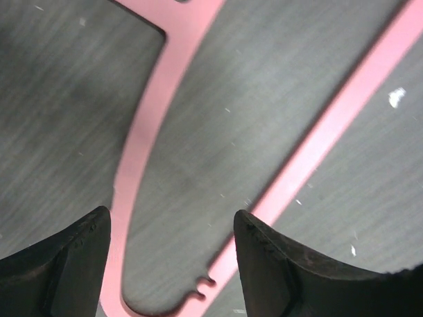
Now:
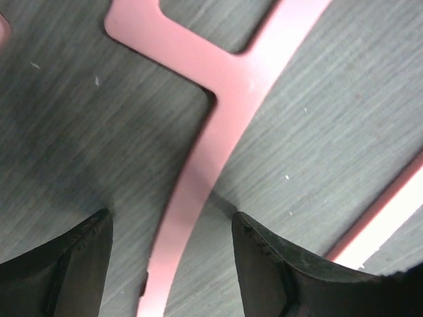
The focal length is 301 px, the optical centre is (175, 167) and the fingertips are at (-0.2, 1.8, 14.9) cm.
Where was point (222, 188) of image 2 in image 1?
[174, 117]
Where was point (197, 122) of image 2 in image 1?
[154, 56]
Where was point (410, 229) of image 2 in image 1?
[334, 166]
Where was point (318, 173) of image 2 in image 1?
[253, 109]
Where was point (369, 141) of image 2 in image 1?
[292, 82]
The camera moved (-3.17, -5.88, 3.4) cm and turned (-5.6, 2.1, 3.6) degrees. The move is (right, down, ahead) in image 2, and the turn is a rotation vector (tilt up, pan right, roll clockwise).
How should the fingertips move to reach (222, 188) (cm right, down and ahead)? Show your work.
Match in image 1: (174, 117)
Lens distortion: small
With the camera's turn undone = (174, 117) rotated by (5.6, -2.1, -3.6) degrees = (159, 87)
Disparity in y = 87 − 188 = -101 px
Pixels from centre = 87 − 167 = -80 px
Depth = (focal length × move down − pixels from centre × move ahead) ÷ disparity = (301 × (-5.88) − (-80) × 3.4) ÷ (-101) = (-1769.88 − (-272)) ÷ (-101) = -1497.88 ÷ (-101) = 14.8 cm
Right of the camera = (x − centre x) × depth ÷ focal length = (222 − 175) × 14.8 ÷ 301 = 2.3 cm
Down from the camera = (y − centre y) × depth ÷ focal length = (188 − 167) × 14.8 ÷ 301 = 1.0 cm
Offset = (right, down, depth) − fingertips = (2.3, 1.0, 14.8) − (-0.2, 1.8, 14.9) = (2.5, -0.8, -0.1) cm
Would closing now pinch that exact spot? maybe
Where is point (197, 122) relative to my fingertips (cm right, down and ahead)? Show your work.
Match in image 1: (154, 56)
Lens distortion: small
With the camera's turn undone = (154, 56) rotated by (5.6, -2.1, -3.6) degrees = (134, 23)
Disparity in y = 23 − 122 = -99 px
Pixels from centre = 23 − 167 = -144 px
Depth = (focal length × move down − pixels from centre × move ahead) ÷ disparity = (301 × (-5.88) − (-144) × 3.4) ÷ (-99) = (-1769.88 − (-489.6)) ÷ (-99) = -1280.28 ÷ (-99) = 12.9 cm
Right of the camera = (x − centre x) × depth ÷ focal length = (197 − 175) × 12.9 ÷ 301 = 0.9 cm
Down from the camera = (y − centre y) × depth ÷ focal length = (122 − 167) × 12.9 ÷ 301 = -1.9 cm
Offset = (right, down, depth) − fingertips = (0.9, -1.9, 12.9) − (-0.2, 1.8, 14.9) = (1.1, -3.7, -2.0) cm
Would closing now pinch that exact spot? no
